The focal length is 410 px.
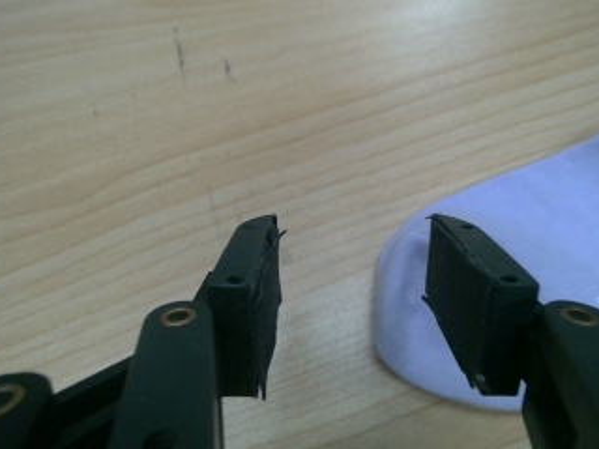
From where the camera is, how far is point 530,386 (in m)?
0.07

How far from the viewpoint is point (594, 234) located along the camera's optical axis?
141mm

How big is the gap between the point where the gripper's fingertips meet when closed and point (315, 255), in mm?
34

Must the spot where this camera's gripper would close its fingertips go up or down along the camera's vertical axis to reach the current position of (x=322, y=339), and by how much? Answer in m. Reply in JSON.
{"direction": "down", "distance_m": 0.031}

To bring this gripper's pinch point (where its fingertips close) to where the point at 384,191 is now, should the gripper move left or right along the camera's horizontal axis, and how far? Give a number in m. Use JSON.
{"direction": "right", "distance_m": 0.019}

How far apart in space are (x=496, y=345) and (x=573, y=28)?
189mm

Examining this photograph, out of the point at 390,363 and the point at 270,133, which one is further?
the point at 270,133

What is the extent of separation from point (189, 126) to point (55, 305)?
0.283 feet

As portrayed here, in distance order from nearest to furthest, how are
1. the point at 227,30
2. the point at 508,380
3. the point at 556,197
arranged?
the point at 508,380, the point at 556,197, the point at 227,30

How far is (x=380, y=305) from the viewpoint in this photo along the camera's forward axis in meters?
0.13

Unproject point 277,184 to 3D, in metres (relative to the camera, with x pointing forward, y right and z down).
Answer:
(0.159, -0.008, -0.016)

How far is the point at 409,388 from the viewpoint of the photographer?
12.4 centimetres

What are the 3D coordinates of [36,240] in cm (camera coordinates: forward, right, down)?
(15.4, -9.9, 0.6)

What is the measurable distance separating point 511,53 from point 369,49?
66 millimetres

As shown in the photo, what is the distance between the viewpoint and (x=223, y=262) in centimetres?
8.2

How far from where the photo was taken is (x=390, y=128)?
6.60 inches

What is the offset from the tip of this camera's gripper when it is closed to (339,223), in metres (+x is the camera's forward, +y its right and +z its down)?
(0.038, 0.001, -0.007)

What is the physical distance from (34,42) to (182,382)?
21.9 centimetres

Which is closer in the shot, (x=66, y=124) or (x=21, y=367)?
(x=21, y=367)

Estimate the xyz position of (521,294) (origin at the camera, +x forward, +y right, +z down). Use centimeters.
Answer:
(6.9, 3.9, 1.2)

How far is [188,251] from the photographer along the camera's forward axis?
0.487 ft

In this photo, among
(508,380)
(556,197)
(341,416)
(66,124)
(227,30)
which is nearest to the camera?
(508,380)

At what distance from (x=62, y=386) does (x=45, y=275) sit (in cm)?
4.1

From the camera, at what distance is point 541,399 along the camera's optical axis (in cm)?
6.6

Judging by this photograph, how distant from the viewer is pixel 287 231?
15.0 cm

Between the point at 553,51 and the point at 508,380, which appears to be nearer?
the point at 508,380

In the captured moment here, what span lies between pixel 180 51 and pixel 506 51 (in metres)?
0.15
